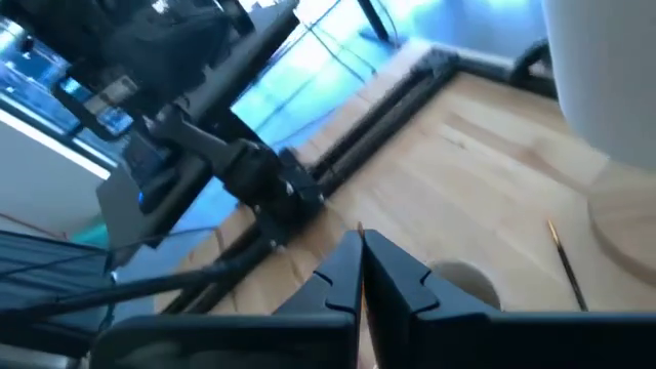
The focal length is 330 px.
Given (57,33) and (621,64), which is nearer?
(621,64)

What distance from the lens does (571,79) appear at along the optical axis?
6.92 inches

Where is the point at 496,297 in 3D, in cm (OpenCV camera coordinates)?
(11.4, 8.0, 23.3)

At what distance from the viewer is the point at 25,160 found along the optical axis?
2.643 meters

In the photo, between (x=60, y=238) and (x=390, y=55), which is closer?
(x=390, y=55)

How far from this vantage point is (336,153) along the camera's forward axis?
0.589 metres

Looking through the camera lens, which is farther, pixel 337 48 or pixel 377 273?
pixel 337 48

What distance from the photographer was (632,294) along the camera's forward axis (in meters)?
0.275

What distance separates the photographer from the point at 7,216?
2723mm

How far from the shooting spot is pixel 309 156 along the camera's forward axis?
0.652 meters

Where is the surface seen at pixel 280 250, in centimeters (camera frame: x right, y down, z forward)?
(-8.9, 10.8, 54.2)

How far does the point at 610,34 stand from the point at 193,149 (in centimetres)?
55.0

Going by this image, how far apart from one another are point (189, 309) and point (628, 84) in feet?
2.085

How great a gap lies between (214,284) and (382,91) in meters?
0.463

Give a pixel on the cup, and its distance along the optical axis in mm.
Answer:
(466, 279), 260 mm

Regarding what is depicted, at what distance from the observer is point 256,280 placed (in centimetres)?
54.2

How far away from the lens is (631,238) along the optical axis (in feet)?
0.884

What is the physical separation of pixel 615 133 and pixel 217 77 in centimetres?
81.1
